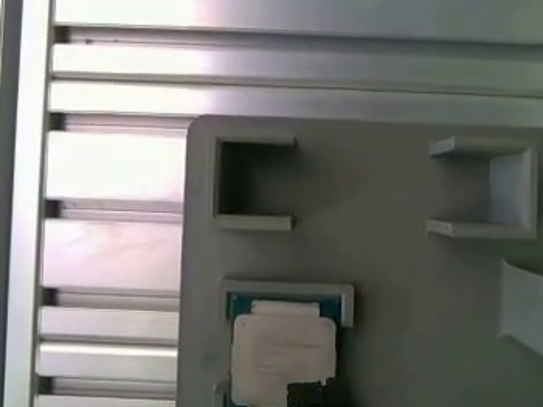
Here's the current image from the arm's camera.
<question>Compute the depth of the cpu at (280, 351) in camera coordinates. Use a full sentence.</question>
<answer>The cpu at (280, 351) has a depth from the camera of 260 millimeters.</answer>
<question>Camera distance of the holder at (345, 292)? Use a full sentence.</question>
<answer>From where the picture was taken, the holder at (345, 292) is about 262 millimeters away.</answer>
<question>The surface at (110, 67) — depth? Use a full sentence.</question>
<answer>Relative to the camera, the surface at (110, 67) sits at a depth of 280 millimeters.</answer>
<question>Camera-to-surface at (304, 148) range? Use a full sentence.</question>
<answer>The estimated depth of the surface at (304, 148) from the camera is 273 millimeters.</answer>
<question>Length of the straight line joining the cpu at (280, 351) and the holder at (345, 292)? Use a full sentence.</question>
<answer>Measured point to point, the cpu at (280, 351) and the holder at (345, 292) are 37 millimeters apart.</answer>
<question>The surface at (345, 22) is less than 100 millimeters from camera, true?</question>
<answer>no</answer>
